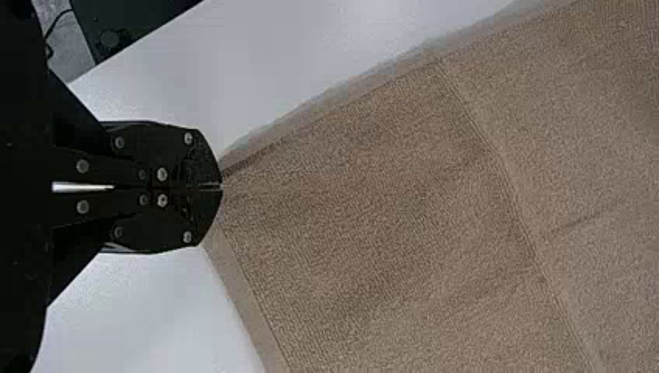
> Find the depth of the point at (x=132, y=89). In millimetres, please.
307mm
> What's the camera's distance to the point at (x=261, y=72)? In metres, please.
0.329m
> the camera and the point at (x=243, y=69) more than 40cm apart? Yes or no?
no
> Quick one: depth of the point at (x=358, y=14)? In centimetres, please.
33.8cm
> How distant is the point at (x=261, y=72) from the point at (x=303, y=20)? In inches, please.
2.6in
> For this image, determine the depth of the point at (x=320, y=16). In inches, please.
13.1in
